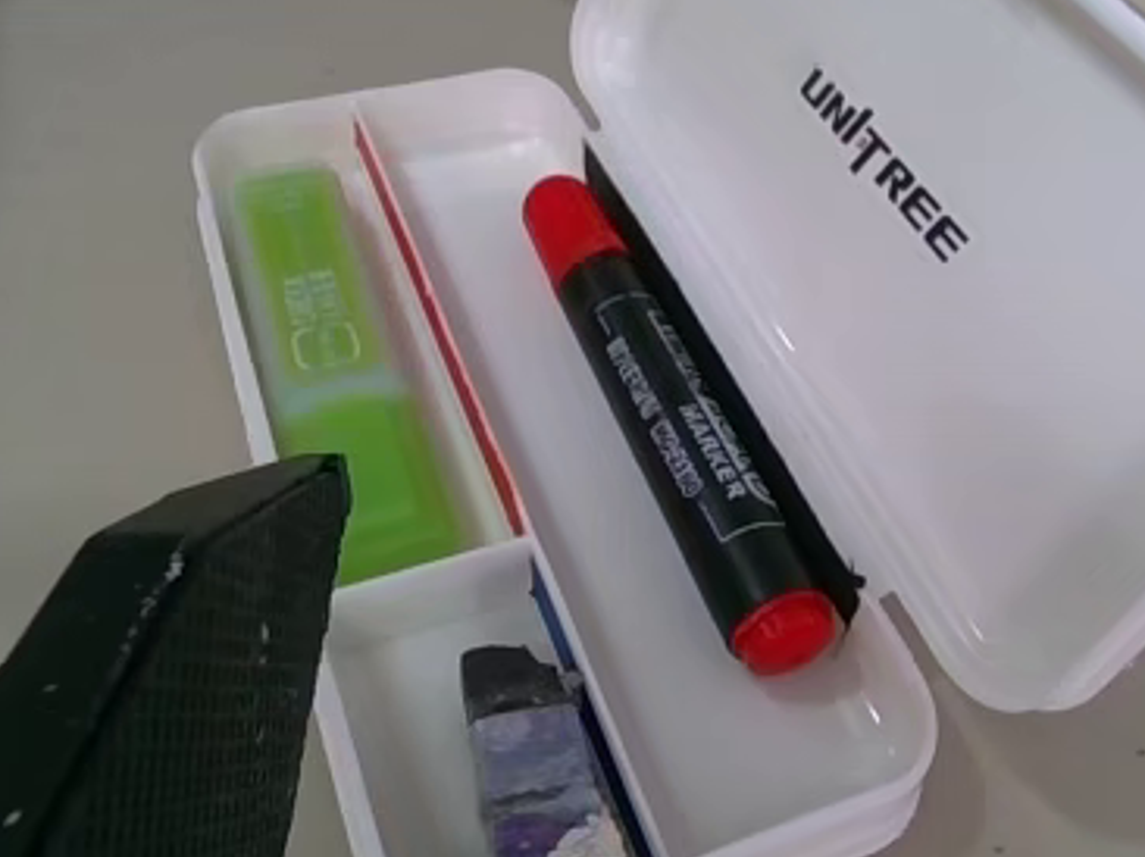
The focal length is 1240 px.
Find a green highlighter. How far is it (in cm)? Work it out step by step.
Position in the image: (342, 398)
Edge pixels: (265, 395), (389, 351)
Size in the image = sqrt((389 - 265)**2 + (395 - 351)**2) = 132 px
Actual size ~ 2.3 cm
Distance = focal length * actual size / size in the image = 1240 * 2.3 / 132 = 21.6 cm
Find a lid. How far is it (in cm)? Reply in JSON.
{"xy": [987, 242], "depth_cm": 18.1}
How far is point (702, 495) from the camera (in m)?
0.201
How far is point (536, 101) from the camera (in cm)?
28.0
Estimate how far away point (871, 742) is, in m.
0.193
